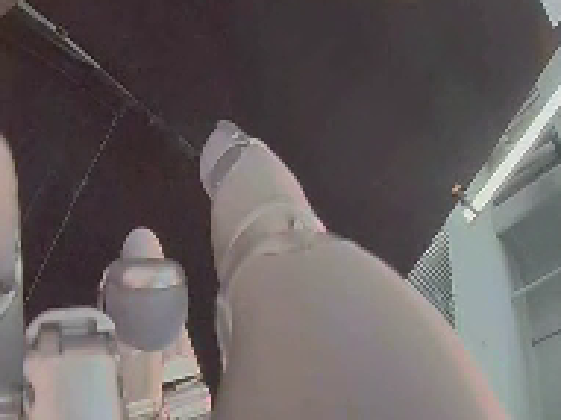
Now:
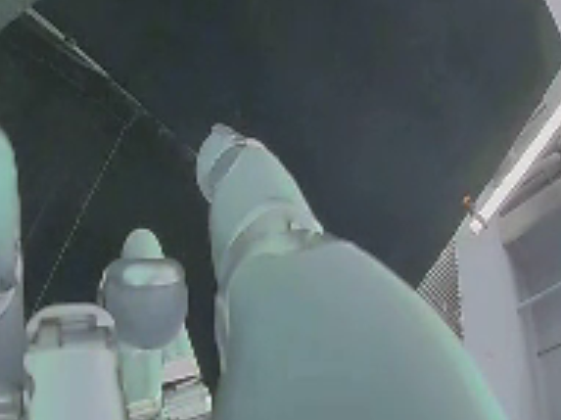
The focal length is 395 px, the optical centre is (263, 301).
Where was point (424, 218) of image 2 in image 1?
[415, 206]
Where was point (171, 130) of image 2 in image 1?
[163, 120]
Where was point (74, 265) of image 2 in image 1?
[70, 255]
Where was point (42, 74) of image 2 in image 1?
[34, 66]
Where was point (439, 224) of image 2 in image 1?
[431, 214]
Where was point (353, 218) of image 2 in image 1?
[345, 206]
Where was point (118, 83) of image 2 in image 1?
[110, 74]
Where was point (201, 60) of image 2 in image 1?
[192, 50]
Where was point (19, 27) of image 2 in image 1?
[10, 20]
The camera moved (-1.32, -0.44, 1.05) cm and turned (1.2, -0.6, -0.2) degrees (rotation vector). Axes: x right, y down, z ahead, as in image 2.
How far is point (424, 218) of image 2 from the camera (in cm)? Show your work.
Same point in image 1: (415, 206)
Lens distortion: too large to triangulate
Estimated depth ≈ 119.0 cm
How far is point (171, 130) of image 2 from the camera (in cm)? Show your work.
Same point in image 1: (163, 120)
Lens distortion: too large to triangulate
Estimated depth ≈ 99.8 cm
